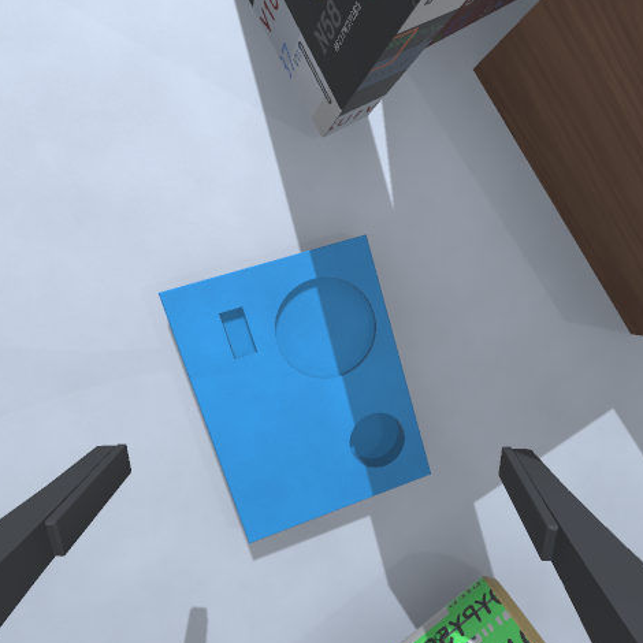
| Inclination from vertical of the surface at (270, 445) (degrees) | 90° |
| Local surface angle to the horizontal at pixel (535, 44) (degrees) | 90° |
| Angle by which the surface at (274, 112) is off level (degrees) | 0° |
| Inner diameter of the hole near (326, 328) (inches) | 1.7 inches |
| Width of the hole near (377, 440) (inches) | 1.0 inches |
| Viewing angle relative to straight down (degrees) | 9° |
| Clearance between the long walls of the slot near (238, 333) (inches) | 0.4 inches |
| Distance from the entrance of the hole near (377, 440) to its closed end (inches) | 0.4 inches |
